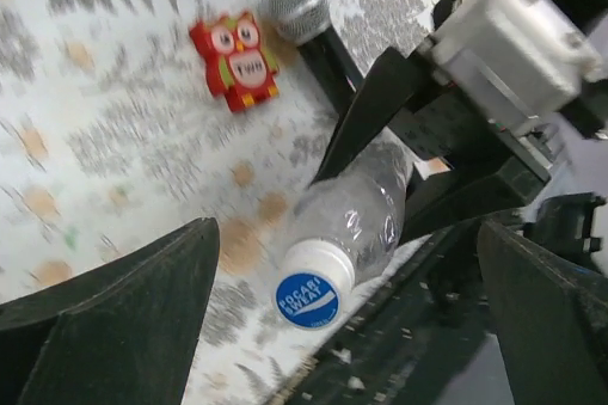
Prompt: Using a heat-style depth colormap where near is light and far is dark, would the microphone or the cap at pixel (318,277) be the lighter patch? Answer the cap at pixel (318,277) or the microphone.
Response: the cap

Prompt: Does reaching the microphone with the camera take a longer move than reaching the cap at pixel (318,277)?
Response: yes

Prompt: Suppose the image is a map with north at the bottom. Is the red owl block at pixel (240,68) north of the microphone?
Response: yes

